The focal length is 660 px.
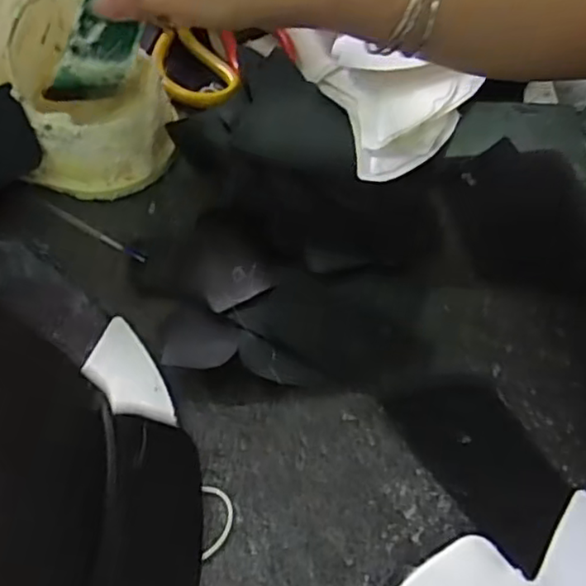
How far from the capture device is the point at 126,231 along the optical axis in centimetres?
42.6

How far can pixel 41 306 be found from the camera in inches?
15.76

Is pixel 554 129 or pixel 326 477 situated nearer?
pixel 326 477

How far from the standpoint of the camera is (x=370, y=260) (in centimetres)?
40.1

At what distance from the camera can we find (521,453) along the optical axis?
35.7 centimetres

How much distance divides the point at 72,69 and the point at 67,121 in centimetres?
3.4

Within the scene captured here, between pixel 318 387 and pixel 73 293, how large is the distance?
0.161 meters

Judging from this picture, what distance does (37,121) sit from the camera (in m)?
0.398

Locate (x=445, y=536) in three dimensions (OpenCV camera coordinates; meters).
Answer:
(0.076, 0.121, 0.338)

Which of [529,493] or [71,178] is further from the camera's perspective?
[71,178]

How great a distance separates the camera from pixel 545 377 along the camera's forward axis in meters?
0.378

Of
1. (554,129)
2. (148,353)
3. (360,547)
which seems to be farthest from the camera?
(554,129)

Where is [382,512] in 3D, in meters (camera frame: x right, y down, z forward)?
(0.046, 0.112, 0.346)

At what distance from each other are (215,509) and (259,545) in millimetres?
29

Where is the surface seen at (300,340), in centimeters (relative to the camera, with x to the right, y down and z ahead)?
(0.4, 2.7, 38.2)

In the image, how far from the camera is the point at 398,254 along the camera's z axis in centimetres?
40.4

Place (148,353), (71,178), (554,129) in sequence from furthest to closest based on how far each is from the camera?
(554,129) > (71,178) > (148,353)

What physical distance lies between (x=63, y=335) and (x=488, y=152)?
0.304 m

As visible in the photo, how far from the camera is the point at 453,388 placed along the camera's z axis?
0.371 meters

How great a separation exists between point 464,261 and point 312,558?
192 mm

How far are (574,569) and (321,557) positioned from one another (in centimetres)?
12.1

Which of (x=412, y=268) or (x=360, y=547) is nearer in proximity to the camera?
(x=360, y=547)

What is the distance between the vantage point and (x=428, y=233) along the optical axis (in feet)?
1.359
